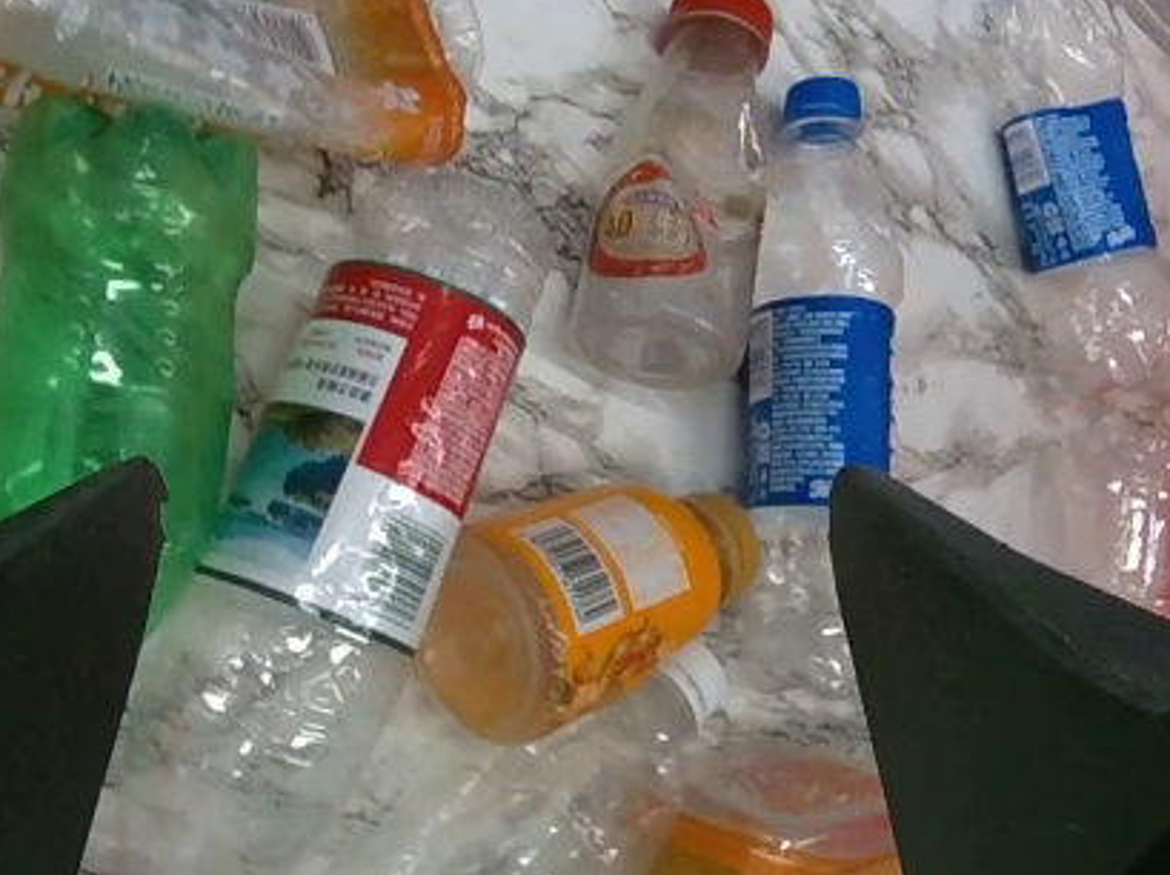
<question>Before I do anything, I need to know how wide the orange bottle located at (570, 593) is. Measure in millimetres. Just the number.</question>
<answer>58</answer>
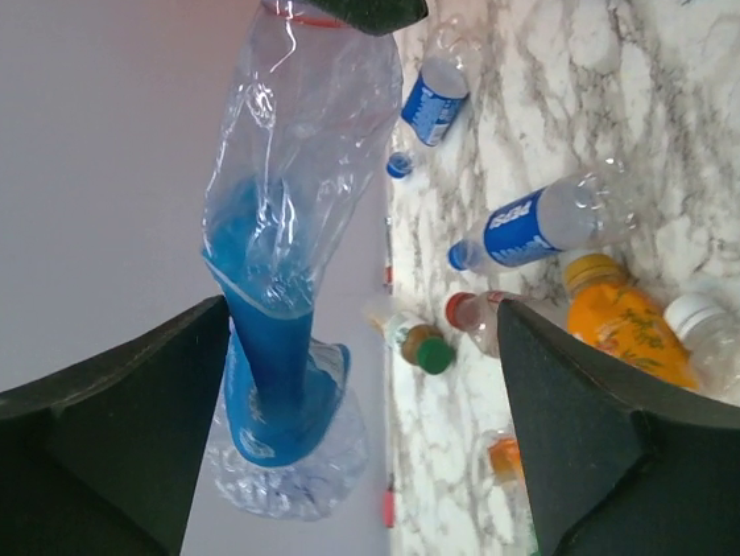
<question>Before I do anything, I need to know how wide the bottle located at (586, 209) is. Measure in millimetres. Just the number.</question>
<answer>50</answer>
